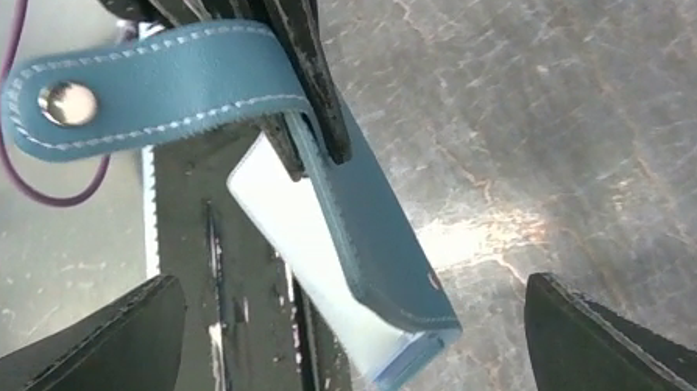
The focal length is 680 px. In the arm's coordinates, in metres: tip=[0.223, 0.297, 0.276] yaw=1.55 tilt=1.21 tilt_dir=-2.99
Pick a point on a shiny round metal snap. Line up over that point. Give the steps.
Shiny round metal snap: pixel (67, 102)
Going straight down, the gripper lands at: (553, 358)
Error right in the image ≈ -0.036 m
Error up in the image ≈ 0.030 m
Image right, in the arm's axes = (cos(yaw), sin(yaw)) = (cos(1.55), sin(1.55)) = (0.021, 1.000)
Image up, in the arm's axes = (-sin(yaw), cos(yaw)) = (-1.000, 0.021)
Move = error right · image right + error up · image up = -0.036 · (0.021, 1.000) + 0.030 · (-1.000, 0.021) = (-0.031, -0.035) m
New position = tip + move = (0.223, 0.297) + (-0.031, -0.035) = (0.192, 0.262) m
Distance to move = √((-0.031)² + (-0.035)²) = 0.047 m
Lined up before moving (within 0.02 m)? 0.047 ≥ 0.02, so no
